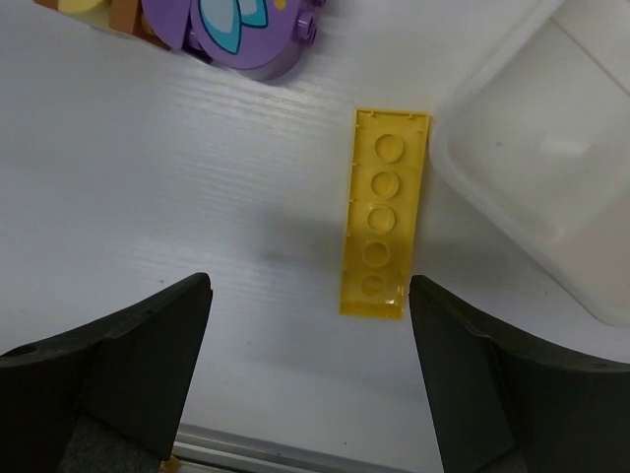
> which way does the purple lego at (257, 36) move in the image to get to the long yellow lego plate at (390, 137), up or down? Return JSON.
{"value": "down"}
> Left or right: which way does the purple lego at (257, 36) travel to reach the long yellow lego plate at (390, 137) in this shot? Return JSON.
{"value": "right"}
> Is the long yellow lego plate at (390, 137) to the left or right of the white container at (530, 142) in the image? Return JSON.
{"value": "left"}
